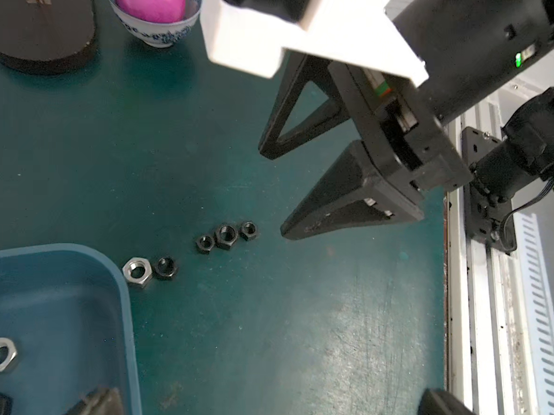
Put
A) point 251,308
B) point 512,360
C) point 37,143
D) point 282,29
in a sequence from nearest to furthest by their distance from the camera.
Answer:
point 282,29 → point 251,308 → point 37,143 → point 512,360

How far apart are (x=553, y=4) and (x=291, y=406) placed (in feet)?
0.977

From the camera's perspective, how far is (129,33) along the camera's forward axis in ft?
1.428

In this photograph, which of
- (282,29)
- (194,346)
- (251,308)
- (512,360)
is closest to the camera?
(282,29)

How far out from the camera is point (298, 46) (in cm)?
11.3

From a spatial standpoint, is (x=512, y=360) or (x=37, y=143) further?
(x=512, y=360)

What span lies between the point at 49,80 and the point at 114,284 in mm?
267

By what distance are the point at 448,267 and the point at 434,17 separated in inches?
12.44

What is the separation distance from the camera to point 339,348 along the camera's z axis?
309 millimetres

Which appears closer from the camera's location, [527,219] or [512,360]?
[512,360]

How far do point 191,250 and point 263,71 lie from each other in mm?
232

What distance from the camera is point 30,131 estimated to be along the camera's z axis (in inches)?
13.07

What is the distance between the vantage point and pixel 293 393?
0.915ft

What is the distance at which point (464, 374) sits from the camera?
1.083 ft

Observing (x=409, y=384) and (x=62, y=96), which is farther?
(x=62, y=96)

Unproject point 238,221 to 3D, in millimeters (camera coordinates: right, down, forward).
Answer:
(-42, 15, 347)

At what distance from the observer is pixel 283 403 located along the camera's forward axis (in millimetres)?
273

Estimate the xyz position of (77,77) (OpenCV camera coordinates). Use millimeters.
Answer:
(-236, -143, 380)

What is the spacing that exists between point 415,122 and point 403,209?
0.045m

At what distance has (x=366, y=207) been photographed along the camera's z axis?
18.2 centimetres

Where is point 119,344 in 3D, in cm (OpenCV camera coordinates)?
(-13.1, 10.8, 25.5)

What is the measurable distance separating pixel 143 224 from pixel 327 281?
0.199 meters

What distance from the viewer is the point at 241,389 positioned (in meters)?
0.269
